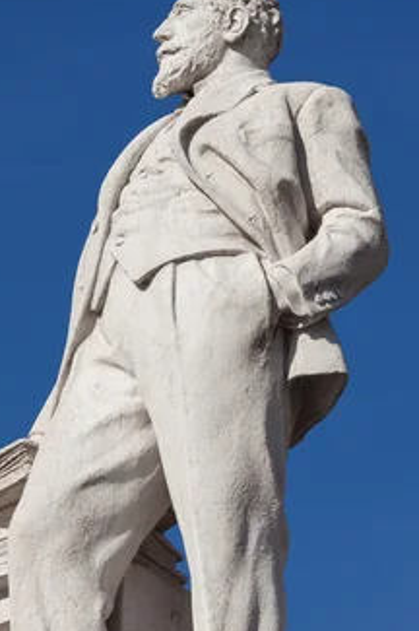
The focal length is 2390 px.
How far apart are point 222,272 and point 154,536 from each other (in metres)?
0.96

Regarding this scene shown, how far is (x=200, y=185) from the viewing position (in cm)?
824

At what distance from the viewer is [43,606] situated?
778 cm

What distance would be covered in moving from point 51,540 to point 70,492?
17 centimetres

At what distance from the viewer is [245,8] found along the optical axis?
8815 mm

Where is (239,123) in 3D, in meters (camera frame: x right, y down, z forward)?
(0.10, -0.67, 8.37)

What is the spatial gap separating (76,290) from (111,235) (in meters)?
0.26

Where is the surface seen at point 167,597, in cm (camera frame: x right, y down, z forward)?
(-14, 97, 818)

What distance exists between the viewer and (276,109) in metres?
8.40

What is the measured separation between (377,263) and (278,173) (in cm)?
46

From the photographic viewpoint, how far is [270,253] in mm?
8133

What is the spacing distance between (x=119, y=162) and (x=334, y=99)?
819 millimetres

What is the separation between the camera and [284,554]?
25.6ft

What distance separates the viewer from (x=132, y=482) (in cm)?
794

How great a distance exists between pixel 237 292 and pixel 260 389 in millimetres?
335

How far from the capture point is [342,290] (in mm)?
8020

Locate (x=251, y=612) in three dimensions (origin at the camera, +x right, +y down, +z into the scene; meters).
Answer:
(0.13, 0.95, 7.60)

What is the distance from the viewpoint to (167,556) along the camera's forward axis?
8241 mm
